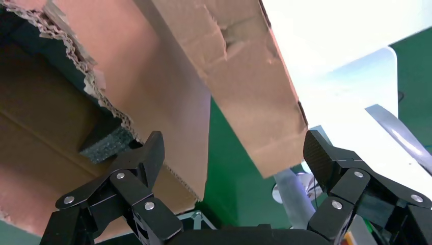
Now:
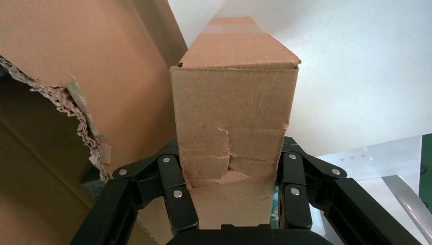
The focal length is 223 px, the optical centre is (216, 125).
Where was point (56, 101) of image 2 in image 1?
[37, 22]
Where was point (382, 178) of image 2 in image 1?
[365, 109]
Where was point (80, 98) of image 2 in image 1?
[61, 18]
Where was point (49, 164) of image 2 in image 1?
[43, 137]
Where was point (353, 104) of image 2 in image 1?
[330, 21]
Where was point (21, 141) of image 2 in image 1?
[7, 117]
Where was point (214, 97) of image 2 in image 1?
out of view
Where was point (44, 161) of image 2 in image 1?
[37, 135]
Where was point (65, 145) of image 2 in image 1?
[54, 118]
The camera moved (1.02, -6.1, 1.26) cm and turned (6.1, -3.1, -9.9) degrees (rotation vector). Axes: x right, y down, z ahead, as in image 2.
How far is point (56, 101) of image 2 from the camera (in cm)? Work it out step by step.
In image 1: (37, 22)
Lens distortion: small
Corrected for the turn = (37, 22) rotated by (-6.1, 3.1, 9.9) degrees = (80, 27)
Shift in y = 27 - 101 = -74 px
Pixels from centre = 27 - 125 = -98 px
Depth = (focal length × move down - pixels from centre × move ahead) / shift = (223 × (-6.1) - (-98) × 1.26) / (-74) = (-1360.3 - (-123.48)) / (-74) = -1236.82 / (-74) = 16.7 cm
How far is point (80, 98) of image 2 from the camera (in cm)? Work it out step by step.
In image 1: (61, 18)
Lens distortion: small
Corrected for the turn = (61, 18) rotated by (-6.1, 3.1, 9.9) degrees = (102, 27)
Shift in y = 27 - 98 = -71 px
Pixels from centre = 27 - 125 = -98 px
Depth = (focal length × move down - pixels from centre × move ahead) / shift = (223 × (-6.1) - (-98) × 1.26) / (-71) = (-1360.3 - (-123.48)) / (-71) = -1236.82 / (-71) = 17.4 cm
